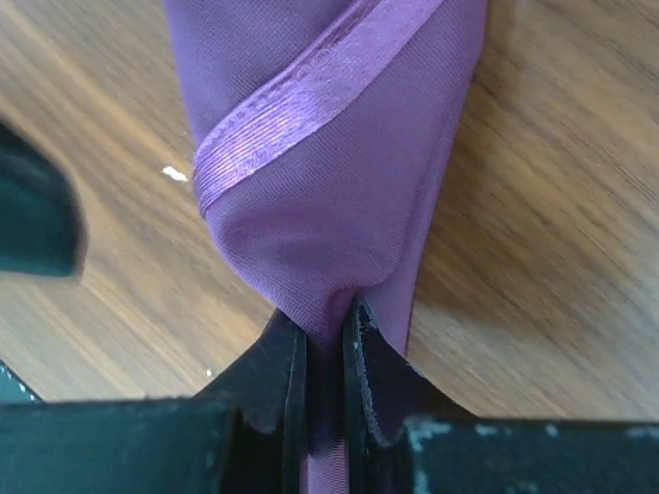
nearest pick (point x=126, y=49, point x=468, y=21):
Point x=468, y=21
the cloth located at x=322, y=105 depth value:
10 cm
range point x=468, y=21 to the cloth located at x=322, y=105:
3 cm
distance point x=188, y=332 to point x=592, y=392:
14 cm
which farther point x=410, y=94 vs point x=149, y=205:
Point x=149, y=205
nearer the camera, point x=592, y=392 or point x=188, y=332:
Point x=592, y=392
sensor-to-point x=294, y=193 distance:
11 cm
